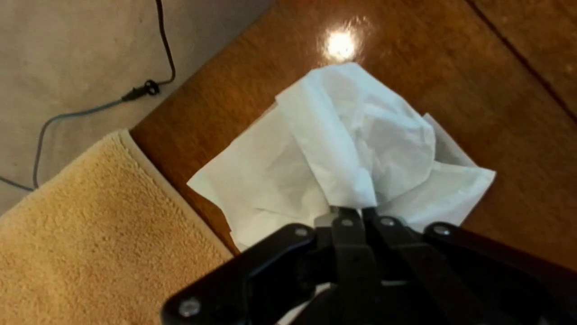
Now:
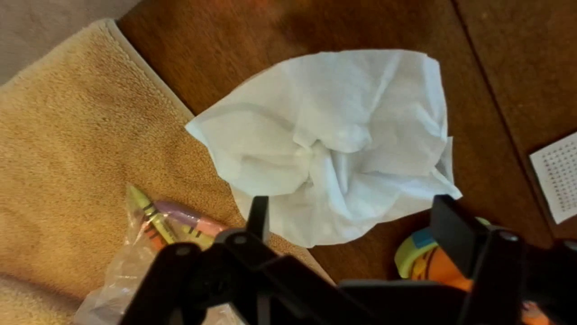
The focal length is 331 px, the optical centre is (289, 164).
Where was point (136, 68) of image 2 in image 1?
[145, 176]
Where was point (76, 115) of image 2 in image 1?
[74, 236]
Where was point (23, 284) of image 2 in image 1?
out of view
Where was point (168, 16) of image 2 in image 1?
[182, 118]
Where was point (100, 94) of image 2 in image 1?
[103, 209]
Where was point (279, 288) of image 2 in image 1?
on the gripper
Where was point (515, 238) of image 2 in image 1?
on the gripper
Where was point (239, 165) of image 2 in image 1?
hidden
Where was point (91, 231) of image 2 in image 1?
out of view
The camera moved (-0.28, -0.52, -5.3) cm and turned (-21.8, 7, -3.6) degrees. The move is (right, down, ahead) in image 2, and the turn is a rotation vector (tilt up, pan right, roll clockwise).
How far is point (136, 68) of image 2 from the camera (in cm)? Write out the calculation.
Same point in image 1: (145, 176)
Lens distortion: small
Without the rotation = (145, 176) rotated by (21.8, -7, 3.6) degrees = (85, 29)
Disparity in x = 85 - 136 = -51 px
Pixels from centre = 85 - 289 = -204 px
Depth = (focal length * move right - pixels from centre * move ahead) / disparity = (331 * (-0.28) - (-204) * (-5.3)) / (-51) = (-92.68 - 1081.2) / (-51) = -1173.88 / (-51) = 23.0 cm
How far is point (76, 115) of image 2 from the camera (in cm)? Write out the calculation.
Same point in image 1: (74, 236)
Lens distortion: small
Without the rotation = (74, 236) rotated by (21.8, -7, 3.6) degrees = (11, 93)
Disparity in x = 11 - 76 = -65 px
Pixels from centre = 11 - 289 = -278 px
Depth = (focal length * move right - pixels from centre * move ahead) / disparity = (331 * (-0.28) - (-278) * (-5.3)) / (-65) = (-92.68 - 1473.4) / (-65) = -1566.08 / (-65) = 24.1 cm
